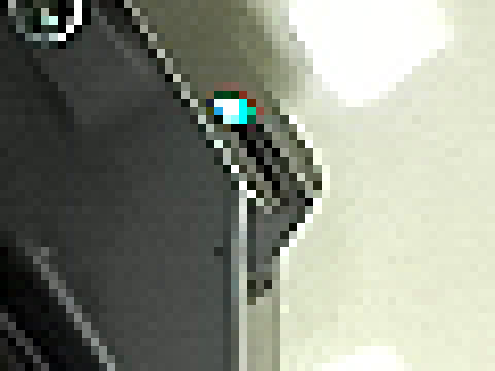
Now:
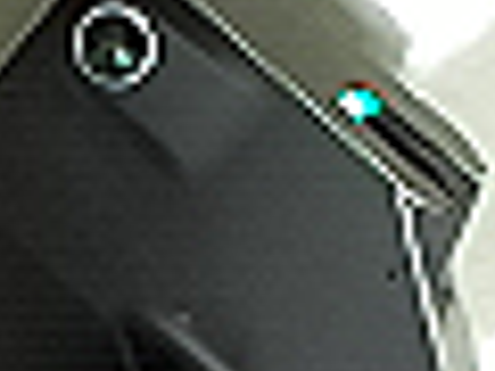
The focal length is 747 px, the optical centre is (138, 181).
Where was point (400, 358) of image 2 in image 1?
[207, 323]
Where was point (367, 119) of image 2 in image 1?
[235, 123]
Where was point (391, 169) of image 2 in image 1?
[240, 167]
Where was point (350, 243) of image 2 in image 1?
[193, 219]
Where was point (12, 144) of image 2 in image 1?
out of view
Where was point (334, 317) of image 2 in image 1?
[166, 276]
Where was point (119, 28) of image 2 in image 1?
out of view
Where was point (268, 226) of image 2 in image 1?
[132, 190]
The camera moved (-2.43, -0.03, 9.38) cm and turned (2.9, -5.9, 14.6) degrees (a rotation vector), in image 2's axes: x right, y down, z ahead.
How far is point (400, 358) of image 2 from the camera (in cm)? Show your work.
Same point in image 1: (207, 323)
Lens distortion: small
Without the rotation = (207, 323) rotated by (-2.9, 5.9, -14.6) degrees = (326, 332)
Parallax in x = 326 - 400 = -74 px
Pixels from centre = 326 - 138 = 188 px
Depth = (focal length * move right - pixels from centre * move ahead) / parallax = (747 * (-2.43) - 188 * 9.38) / (-74) = (-1815.21 - 1763.44) / (-74) = -3578.65 / (-74) = 48.4 cm
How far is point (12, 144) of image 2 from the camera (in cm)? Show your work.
Same point in image 1: out of view, so can't triangulate
Estimated depth ~ 53.0 cm
